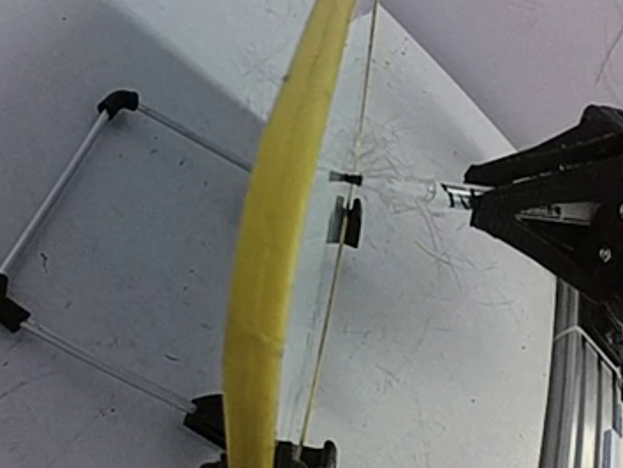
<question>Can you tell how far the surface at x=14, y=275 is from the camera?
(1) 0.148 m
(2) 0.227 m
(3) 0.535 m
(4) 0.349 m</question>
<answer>2</answer>
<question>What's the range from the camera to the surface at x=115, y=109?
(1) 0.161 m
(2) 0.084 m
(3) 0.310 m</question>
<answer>3</answer>
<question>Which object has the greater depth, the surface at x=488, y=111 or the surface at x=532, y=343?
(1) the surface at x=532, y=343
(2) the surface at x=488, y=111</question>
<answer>2</answer>
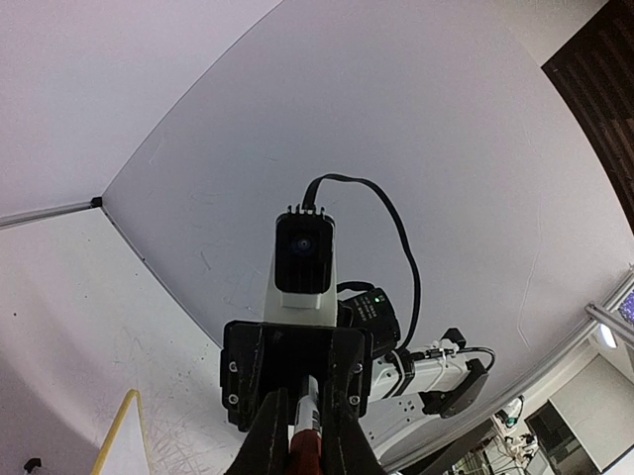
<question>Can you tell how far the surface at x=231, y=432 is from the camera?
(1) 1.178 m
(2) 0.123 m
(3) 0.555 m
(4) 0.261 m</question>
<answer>3</answer>
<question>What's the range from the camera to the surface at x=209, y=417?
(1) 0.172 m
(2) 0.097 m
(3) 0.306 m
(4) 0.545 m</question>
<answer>4</answer>
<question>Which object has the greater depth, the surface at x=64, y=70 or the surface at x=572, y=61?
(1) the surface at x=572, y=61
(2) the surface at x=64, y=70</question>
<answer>1</answer>
